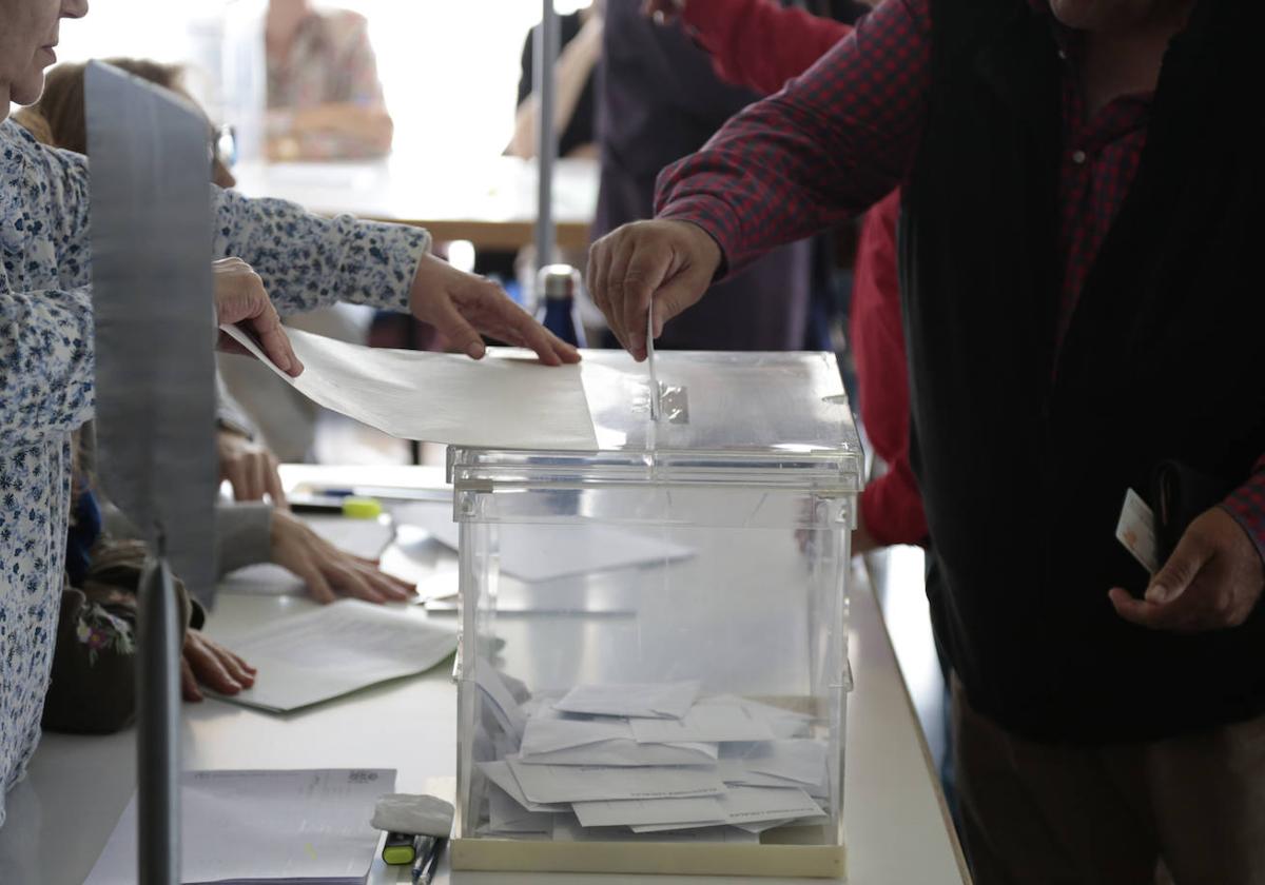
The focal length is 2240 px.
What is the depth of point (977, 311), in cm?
195.7
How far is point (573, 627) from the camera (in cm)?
175.9
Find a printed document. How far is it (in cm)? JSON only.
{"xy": [443, 392], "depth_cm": 172.3}
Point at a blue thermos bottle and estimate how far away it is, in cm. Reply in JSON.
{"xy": [559, 302], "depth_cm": 259.6}
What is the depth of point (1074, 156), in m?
1.925
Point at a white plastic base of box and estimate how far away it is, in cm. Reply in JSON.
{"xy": [649, 858], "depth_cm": 167.2}
